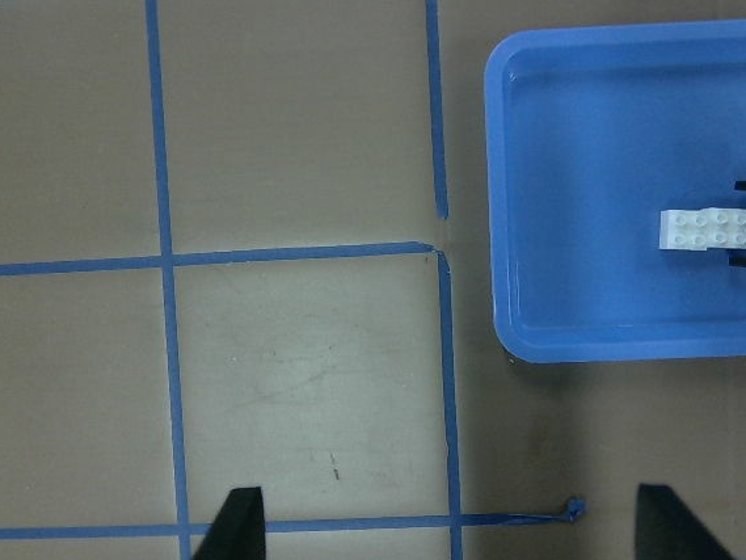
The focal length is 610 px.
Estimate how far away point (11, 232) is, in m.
0.540
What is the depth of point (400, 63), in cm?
52.2
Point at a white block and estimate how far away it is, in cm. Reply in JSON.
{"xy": [704, 228], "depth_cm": 49.4}
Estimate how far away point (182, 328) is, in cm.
53.7
